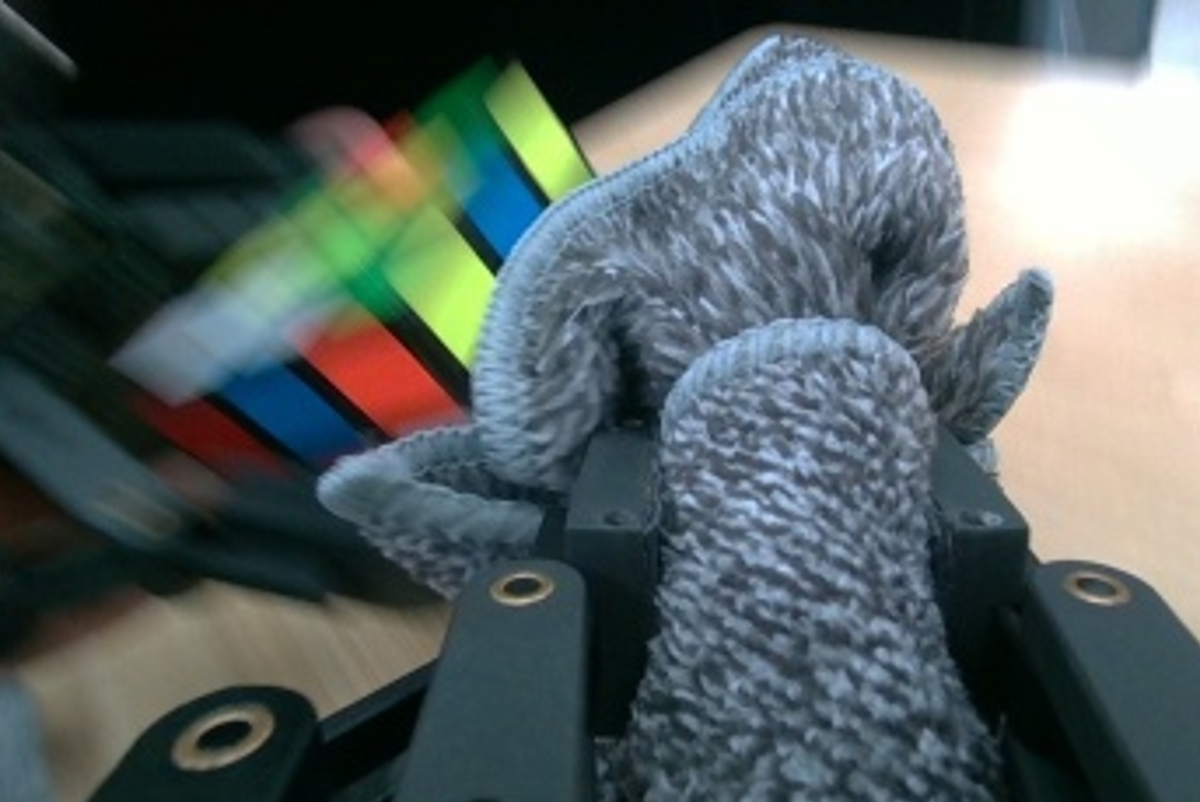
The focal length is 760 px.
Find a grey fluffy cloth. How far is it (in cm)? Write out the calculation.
Location: (725, 295)
Endpoints: (548, 210), (979, 722)
Size in the image = √((979 - 548)² + (722 - 210)²) = 669 px
True size ≈ 7.5 cm
Distance = focal length · true size / size in the image = 760 · 7.5 / 669 = 8.5 cm
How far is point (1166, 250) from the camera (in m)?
0.33
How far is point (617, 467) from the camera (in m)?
0.09
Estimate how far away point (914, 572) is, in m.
0.07
